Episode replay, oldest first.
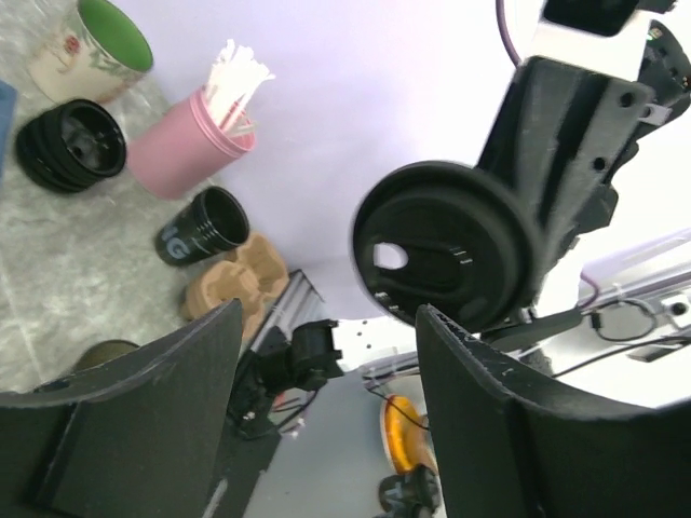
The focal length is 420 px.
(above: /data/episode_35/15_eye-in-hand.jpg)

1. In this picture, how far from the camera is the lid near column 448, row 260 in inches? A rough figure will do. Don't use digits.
seven inches
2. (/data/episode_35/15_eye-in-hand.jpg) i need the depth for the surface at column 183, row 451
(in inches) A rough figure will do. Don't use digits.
four inches
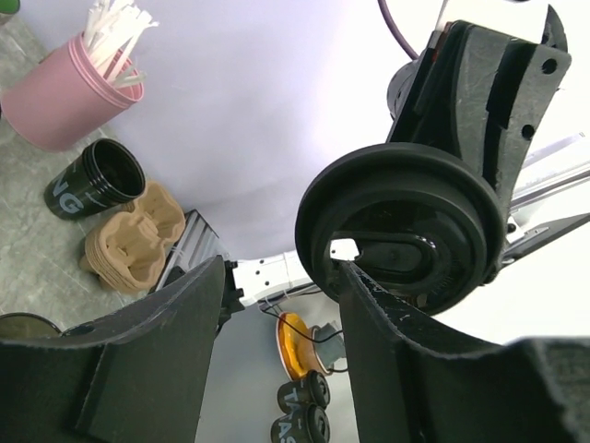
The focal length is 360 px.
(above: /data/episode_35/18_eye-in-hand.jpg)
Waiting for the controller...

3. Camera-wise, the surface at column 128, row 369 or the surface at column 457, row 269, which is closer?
the surface at column 128, row 369
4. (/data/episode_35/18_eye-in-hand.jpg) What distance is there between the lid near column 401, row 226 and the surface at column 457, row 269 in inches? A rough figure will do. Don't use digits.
one inch
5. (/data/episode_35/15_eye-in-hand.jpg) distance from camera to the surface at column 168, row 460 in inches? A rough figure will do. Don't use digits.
four inches
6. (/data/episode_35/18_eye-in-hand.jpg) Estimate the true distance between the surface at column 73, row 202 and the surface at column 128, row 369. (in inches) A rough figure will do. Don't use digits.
nineteen inches
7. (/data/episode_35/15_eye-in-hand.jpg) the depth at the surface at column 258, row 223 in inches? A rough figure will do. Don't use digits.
thirty-five inches
